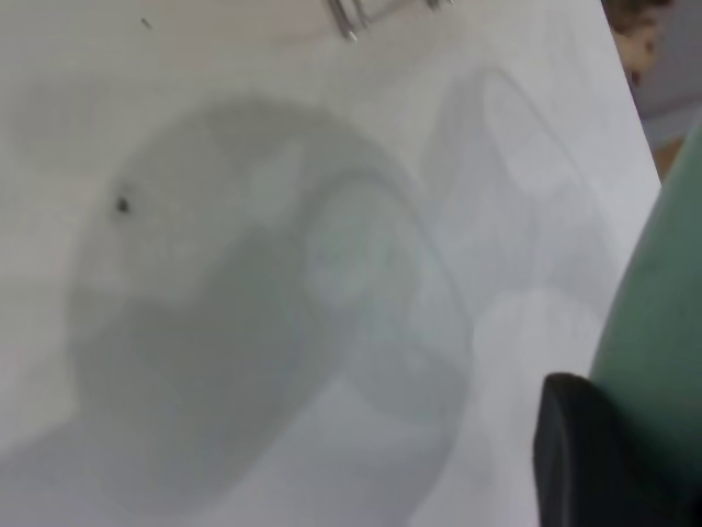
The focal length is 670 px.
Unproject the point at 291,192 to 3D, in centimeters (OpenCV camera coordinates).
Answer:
(-2.8, -3.2, 27.6)

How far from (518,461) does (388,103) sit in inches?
8.49

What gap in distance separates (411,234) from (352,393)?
0.303 ft

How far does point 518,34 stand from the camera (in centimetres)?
46.9

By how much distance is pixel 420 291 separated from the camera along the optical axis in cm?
33.9

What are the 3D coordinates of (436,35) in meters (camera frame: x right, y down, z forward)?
(0.044, -0.134, 0.384)

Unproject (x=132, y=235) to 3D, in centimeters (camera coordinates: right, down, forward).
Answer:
(-7.3, -1.2, 21.8)

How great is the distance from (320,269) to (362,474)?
90 mm

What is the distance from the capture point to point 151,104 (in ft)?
0.756

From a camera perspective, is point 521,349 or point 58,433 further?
point 521,349

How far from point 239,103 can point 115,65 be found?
0.052m

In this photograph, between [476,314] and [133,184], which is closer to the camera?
[133,184]

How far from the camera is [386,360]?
31.1 centimetres

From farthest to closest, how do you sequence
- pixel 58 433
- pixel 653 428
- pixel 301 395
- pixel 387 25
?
pixel 387 25 → pixel 301 395 → pixel 58 433 → pixel 653 428

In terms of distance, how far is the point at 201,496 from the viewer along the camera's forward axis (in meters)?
0.225

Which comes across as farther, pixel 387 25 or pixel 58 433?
pixel 387 25

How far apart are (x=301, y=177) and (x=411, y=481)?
149mm

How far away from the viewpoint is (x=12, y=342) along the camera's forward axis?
0.187 m

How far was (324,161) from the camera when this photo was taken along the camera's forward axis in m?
0.295

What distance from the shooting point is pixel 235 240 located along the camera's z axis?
25.0 cm

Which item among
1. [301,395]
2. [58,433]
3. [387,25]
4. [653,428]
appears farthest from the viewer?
[387,25]

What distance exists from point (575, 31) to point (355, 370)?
1.300ft

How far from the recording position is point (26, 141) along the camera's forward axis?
196mm
